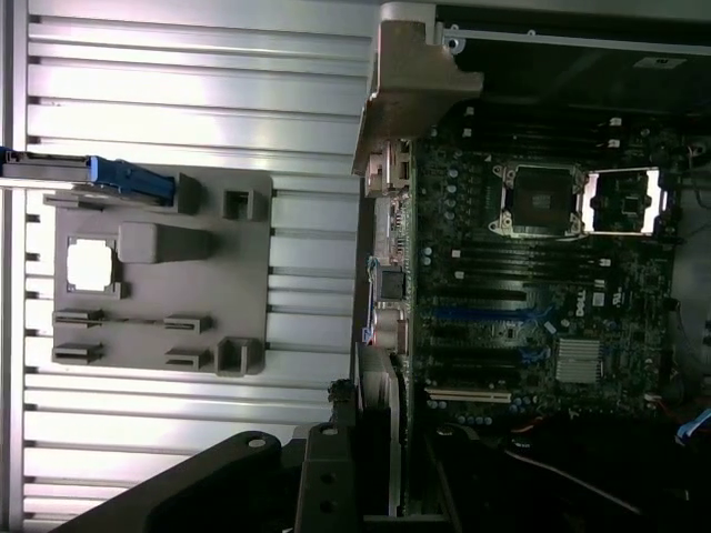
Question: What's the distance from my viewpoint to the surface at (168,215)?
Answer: 443 millimetres from the camera.

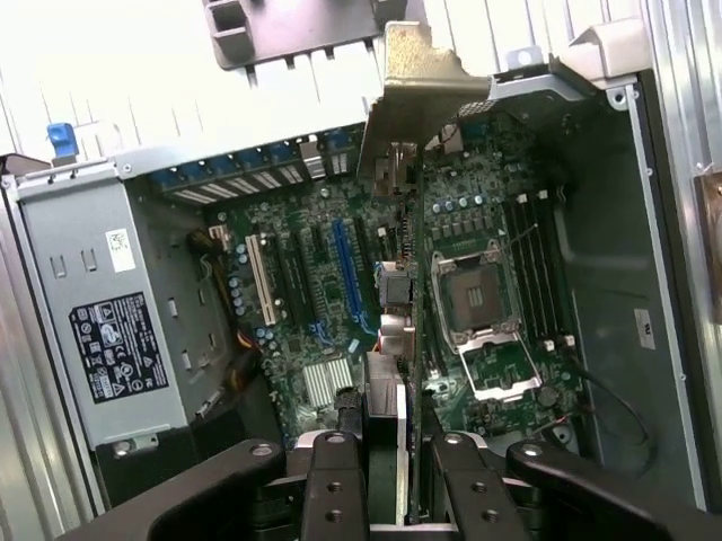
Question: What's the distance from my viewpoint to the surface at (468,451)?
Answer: 104 millimetres from the camera.

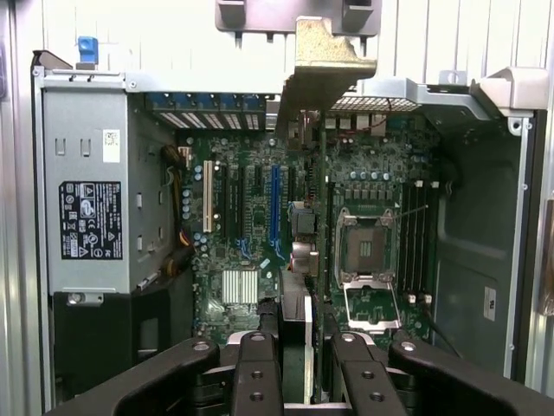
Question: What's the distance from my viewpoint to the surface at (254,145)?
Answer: 418 millimetres from the camera.

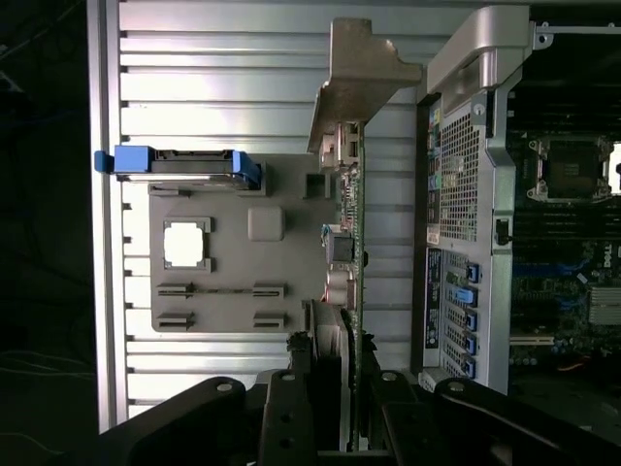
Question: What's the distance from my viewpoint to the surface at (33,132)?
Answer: 1305 millimetres from the camera.

